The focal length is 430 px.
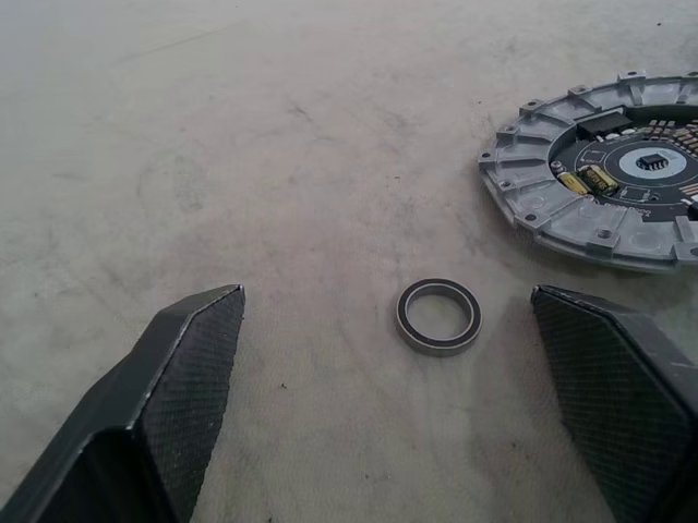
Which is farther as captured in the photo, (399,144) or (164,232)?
(399,144)

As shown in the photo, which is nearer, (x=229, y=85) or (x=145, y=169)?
(x=145, y=169)

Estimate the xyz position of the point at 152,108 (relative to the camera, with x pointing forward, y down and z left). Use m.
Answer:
(0.165, -0.061, 0.077)

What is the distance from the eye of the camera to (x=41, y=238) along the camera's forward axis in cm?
12.5

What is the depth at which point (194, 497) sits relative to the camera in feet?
0.250

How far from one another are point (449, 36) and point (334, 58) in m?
0.056

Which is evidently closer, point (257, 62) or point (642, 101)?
point (642, 101)

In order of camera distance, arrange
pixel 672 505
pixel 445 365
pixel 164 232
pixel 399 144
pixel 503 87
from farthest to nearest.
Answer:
pixel 503 87 → pixel 399 144 → pixel 164 232 → pixel 445 365 → pixel 672 505

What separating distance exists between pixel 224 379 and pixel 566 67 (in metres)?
0.177

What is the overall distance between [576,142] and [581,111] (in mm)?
13

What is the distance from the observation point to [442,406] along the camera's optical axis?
0.089m

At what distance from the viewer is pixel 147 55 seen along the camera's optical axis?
19.3 cm

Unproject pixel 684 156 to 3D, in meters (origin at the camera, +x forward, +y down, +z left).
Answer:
(0.115, -0.029, -0.091)

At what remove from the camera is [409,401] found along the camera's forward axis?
0.296ft

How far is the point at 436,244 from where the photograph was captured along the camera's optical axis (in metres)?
0.116

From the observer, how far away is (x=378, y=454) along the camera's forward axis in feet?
0.275

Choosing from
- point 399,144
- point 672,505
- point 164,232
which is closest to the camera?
point 672,505

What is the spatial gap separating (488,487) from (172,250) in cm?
9.6

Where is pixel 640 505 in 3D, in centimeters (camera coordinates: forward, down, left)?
(6.4, 3.7, -4.4)

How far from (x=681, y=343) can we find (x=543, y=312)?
3.1 cm

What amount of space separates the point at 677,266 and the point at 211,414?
9.9cm

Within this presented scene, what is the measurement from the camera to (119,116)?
163mm

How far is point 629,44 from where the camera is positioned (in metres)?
0.185
